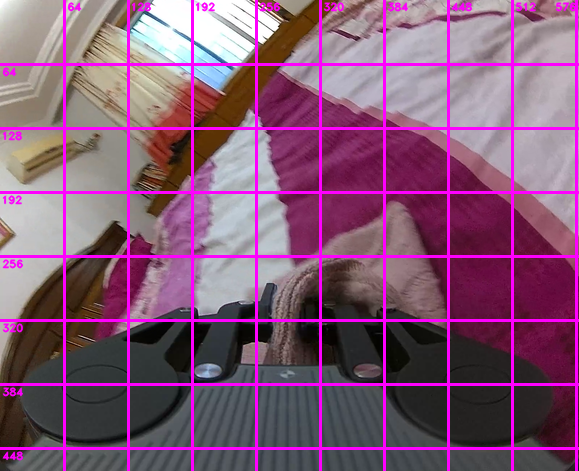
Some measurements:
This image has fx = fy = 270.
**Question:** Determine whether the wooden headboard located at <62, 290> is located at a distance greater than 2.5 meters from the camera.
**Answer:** No

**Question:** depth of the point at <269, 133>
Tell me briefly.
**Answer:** Maybe 0.747 meters.

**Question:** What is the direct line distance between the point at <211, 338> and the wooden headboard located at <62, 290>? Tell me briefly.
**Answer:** Best guess: 1.809 meters.

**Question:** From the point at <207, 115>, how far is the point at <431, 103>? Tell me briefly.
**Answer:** roughly 2.376 meters

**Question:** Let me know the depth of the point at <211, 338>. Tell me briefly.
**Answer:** The depth is 0.070 meters.

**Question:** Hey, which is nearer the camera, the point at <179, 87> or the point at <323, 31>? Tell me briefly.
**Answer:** The point at <323, 31> is closest.

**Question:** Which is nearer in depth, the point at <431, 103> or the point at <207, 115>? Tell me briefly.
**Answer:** I'd say the point at <431, 103>.

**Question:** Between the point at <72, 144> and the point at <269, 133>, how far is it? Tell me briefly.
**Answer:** Around 2.591 meters, point to point.

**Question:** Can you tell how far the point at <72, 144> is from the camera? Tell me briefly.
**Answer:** Roughly 2.037 meters from the viewpoint.

